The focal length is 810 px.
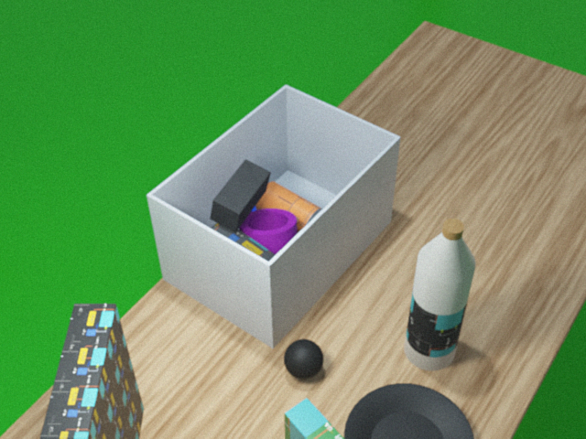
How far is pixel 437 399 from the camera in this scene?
1305 mm

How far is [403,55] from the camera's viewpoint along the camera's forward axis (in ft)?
6.569

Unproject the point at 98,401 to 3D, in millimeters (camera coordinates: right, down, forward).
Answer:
(-246, 231, 1026)

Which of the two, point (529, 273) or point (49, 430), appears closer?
point (49, 430)

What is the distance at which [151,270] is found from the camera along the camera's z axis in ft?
8.135

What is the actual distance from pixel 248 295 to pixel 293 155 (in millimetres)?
425

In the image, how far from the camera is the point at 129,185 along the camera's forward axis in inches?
107.99

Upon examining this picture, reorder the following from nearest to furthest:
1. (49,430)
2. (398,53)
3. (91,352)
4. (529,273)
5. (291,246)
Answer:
(49,430) → (91,352) → (291,246) → (529,273) → (398,53)

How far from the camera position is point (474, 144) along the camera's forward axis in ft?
5.790

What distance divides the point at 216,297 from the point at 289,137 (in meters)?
0.397

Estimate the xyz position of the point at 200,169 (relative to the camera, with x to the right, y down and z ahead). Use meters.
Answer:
(-0.163, -0.089, 1.437)

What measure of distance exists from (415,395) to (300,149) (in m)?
0.569

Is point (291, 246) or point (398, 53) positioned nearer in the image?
point (291, 246)

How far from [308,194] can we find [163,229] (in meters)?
0.378

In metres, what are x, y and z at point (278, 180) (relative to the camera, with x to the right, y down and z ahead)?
(-0.030, -0.081, 1.686)

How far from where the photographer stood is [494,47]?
2.025 meters

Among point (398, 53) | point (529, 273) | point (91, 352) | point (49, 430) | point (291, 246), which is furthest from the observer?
point (398, 53)

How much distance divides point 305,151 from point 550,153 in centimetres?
54.6

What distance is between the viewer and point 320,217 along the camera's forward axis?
1.313m

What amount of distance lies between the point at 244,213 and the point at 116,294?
1130 millimetres

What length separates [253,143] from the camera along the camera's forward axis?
1.543 metres

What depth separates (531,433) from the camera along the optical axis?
81.93 inches

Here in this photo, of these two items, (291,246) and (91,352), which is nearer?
(91,352)
